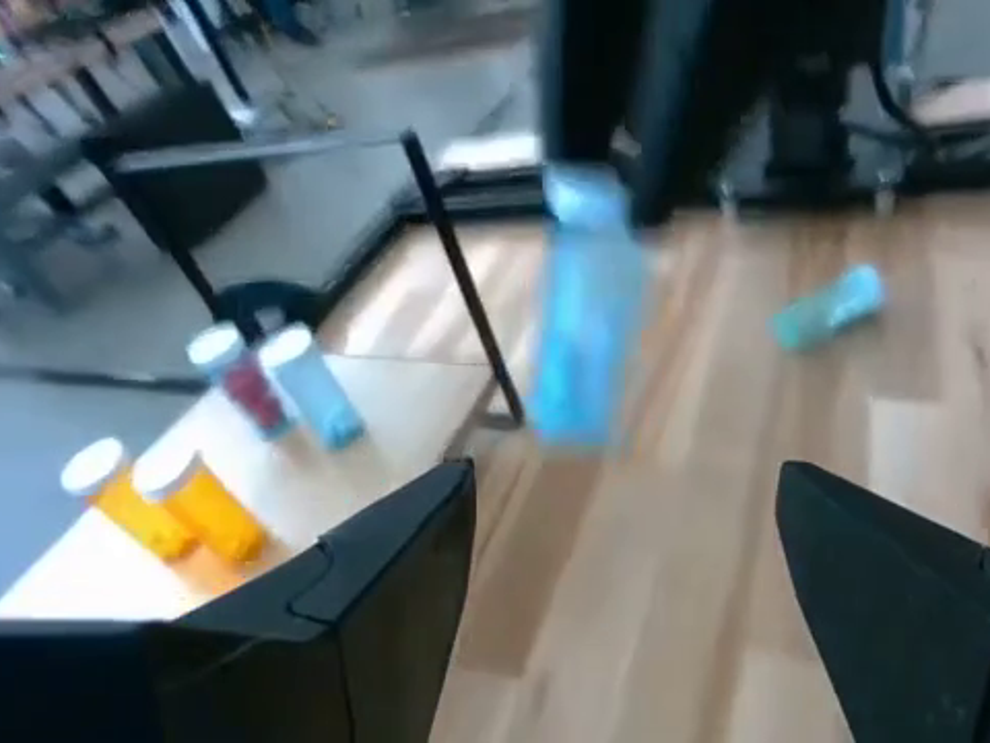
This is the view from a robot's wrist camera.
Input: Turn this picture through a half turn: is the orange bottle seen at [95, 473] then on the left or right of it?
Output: Right
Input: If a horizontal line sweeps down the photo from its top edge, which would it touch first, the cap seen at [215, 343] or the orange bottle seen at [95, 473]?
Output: The cap
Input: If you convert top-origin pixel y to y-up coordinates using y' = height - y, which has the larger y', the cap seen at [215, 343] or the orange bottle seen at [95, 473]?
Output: The cap
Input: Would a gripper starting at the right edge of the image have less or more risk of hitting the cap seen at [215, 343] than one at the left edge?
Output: Less
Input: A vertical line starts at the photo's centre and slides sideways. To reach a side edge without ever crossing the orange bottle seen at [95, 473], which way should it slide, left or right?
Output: Right
